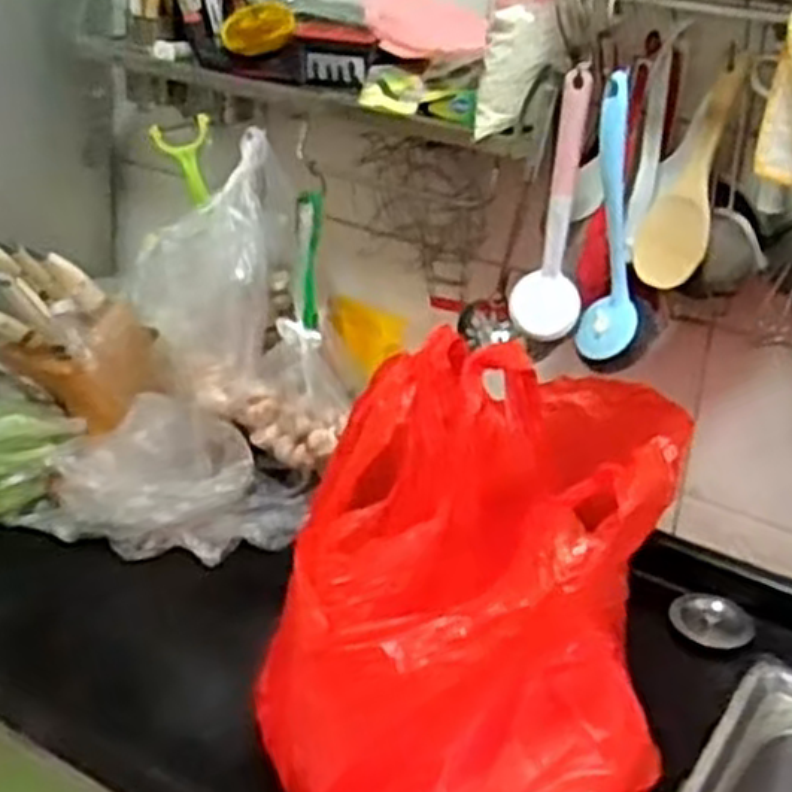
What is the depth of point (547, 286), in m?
1.024
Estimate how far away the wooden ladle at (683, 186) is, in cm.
103.6
